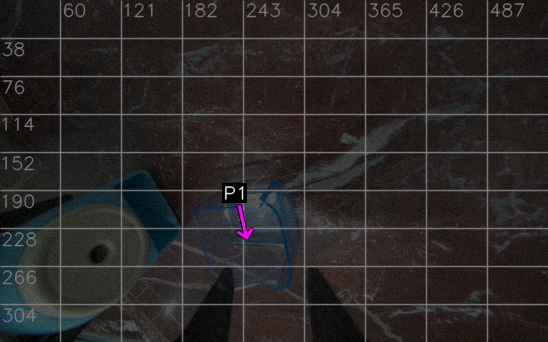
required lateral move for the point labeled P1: Left.
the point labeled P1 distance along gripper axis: 5cm.
